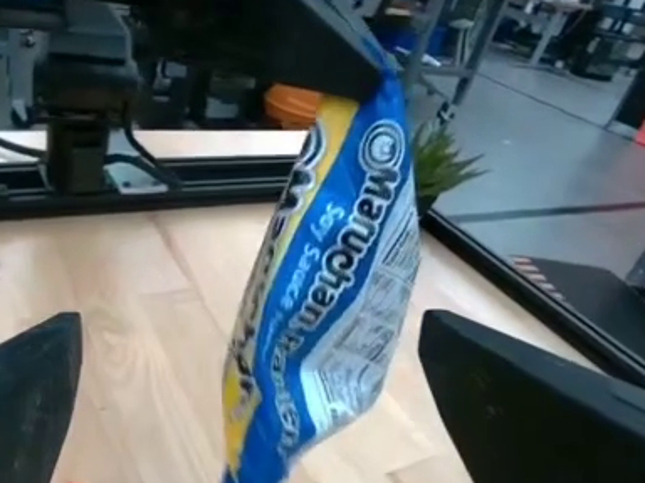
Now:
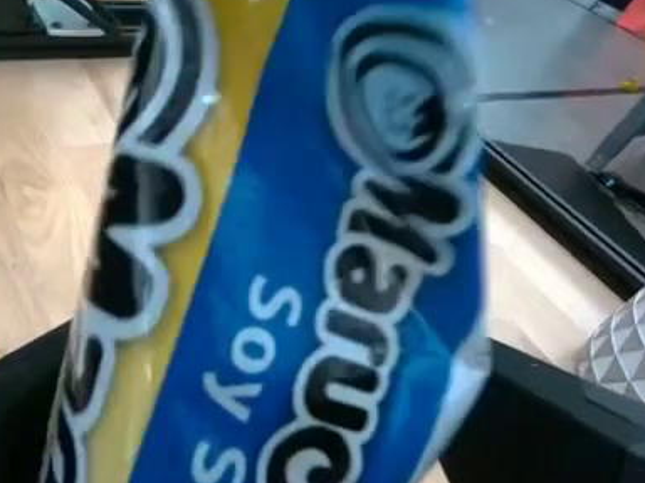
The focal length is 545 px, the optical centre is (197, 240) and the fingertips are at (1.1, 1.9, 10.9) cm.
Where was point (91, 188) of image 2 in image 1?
[164, 332]
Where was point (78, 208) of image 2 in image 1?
[154, 353]
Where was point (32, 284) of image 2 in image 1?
[120, 427]
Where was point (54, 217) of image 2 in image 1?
[134, 361]
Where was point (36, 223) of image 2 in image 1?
[119, 368]
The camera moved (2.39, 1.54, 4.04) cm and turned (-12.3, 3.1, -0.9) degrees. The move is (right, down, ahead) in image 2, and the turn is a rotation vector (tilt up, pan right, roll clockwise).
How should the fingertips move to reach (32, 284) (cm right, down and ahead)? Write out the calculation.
Match in image 1: (120, 427)
Lens distortion: small
Without the rotation = (120, 427) rotated by (12.3, -3.1, 0.9) degrees = (92, 303)
Shift in x = 92 − 32 = 60 px
Pixels from centre = 92 − 197 = -105 px
Depth = (focal length × move right − pixels from centre × move ahead) ÷ shift = (545 × 2.39 − (-105) × 4.04) ÷ 60 = (1302.55 − (-424.2)) ÷ 60 = 1726.75 ÷ 60 = 28.8 cm
Right of the camera = (x − centre x) × depth ÷ focal length = (32 − 197) × 28.8 ÷ 545 = -8.7 cm
Down from the camera = (y − centre y) × depth ÷ focal length = (284 − 240) × 28.8 ÷ 545 = 2.3 cm
Offset = (right, down, depth) − fingertips = (-8.7, 2.3, 28.8) − (1.1, 1.9, 10.9) = (-9.8, 0.4, 17.9) cm
If I closed now, would that point be between the fingertips? no
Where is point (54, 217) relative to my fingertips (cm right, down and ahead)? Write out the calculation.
Match in image 1: (134, 361)
Lens distortion: small
Without the rotation = (134, 361) rotated by (12.3, -3.1, 0.9) degrees = (105, 241)
Shift in x = 105 − 54 = 51 px
Pixels from centre = 105 − 197 = -92 px
Depth = (focal length × move right − pixels from centre × move ahead) ÷ shift = (545 × 2.39 − (-92) × 4.04) ÷ 51 = (1302.55 − (-371.68)) ÷ 51 = 1674.23 ÷ 51 = 32.8 cm
Right of the camera = (x − centre x) × depth ÷ focal length = (54 − 197) × 32.8 ÷ 545 = -8.6 cm
Down from the camera = (y − centre y) × depth ÷ focal length = (217 − 240) × 32.8 ÷ 545 = -1.4 cm
Offset = (right, down, depth) − fingertips = (-8.6, -1.4, 32.8) − (1.1, 1.9, 10.9) = (-9.7, -3.3, 21.9) cm
If I closed now, would that point be between the fingertips? no
